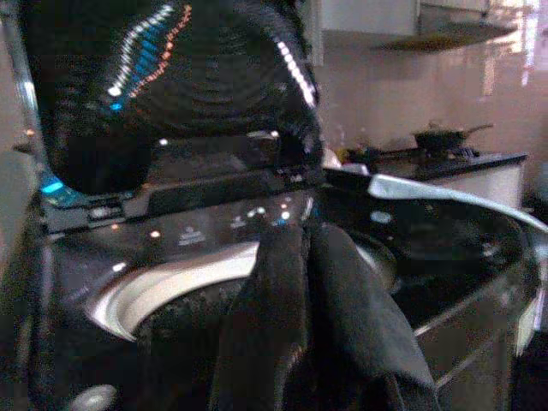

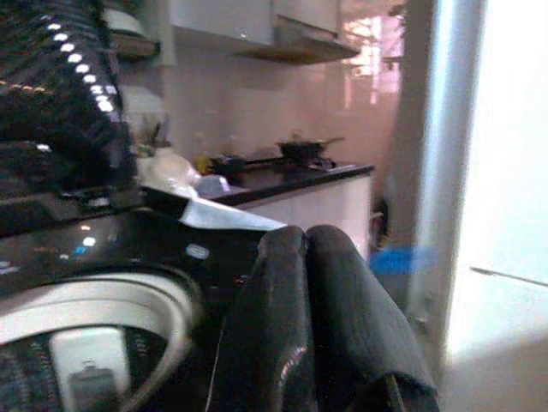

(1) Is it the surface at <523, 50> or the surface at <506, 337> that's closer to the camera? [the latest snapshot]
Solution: The surface at <523, 50>.
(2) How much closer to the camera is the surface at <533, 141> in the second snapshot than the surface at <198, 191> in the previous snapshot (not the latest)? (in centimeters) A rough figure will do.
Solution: 25 cm.
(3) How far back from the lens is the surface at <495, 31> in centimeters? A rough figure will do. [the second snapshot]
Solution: Approximately 29 cm.
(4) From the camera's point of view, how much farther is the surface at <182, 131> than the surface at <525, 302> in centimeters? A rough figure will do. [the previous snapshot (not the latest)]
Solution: Approximately 11 cm.
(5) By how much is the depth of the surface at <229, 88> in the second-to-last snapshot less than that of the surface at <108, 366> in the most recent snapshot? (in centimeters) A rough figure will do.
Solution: 8 cm.
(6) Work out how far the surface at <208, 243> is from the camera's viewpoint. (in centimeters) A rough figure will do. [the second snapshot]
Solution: Approximately 43 cm.
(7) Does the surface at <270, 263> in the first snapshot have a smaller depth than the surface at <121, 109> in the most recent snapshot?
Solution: Yes.
